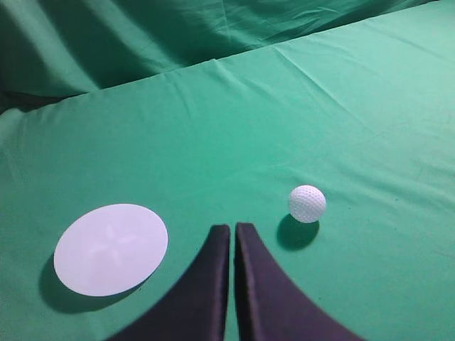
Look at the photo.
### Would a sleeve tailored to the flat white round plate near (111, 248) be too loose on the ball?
yes

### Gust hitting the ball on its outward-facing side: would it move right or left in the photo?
left

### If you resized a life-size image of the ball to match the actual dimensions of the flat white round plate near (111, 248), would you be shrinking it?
no

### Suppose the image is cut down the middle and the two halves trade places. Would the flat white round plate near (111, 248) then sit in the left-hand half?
no

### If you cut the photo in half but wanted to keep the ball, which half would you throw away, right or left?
left

